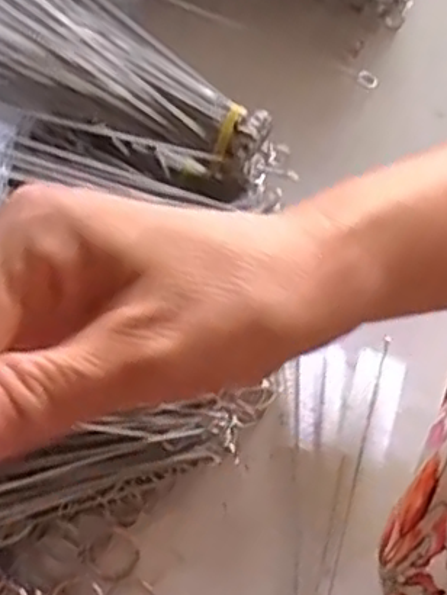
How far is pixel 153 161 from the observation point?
1.359 feet

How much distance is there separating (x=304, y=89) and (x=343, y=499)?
0.732ft

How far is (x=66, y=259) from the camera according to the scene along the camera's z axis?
7.37 inches

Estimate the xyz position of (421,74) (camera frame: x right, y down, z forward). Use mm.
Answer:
(110, -122, 471)

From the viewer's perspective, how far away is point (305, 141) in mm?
452

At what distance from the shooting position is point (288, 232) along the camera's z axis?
0.216 meters

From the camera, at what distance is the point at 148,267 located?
18.9 cm

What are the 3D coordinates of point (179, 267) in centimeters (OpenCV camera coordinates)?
(-1.0, -0.6, 19.2)

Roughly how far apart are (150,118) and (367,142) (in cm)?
13.3

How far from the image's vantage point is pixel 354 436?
39.2 centimetres

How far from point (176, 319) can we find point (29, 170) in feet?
0.662

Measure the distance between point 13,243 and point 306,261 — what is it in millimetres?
72

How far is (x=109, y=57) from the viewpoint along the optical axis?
1.283 feet

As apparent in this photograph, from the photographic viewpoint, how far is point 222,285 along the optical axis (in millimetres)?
195

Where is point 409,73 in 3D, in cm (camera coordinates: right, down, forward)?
(10.4, -12.2, 47.1)

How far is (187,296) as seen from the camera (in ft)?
0.622
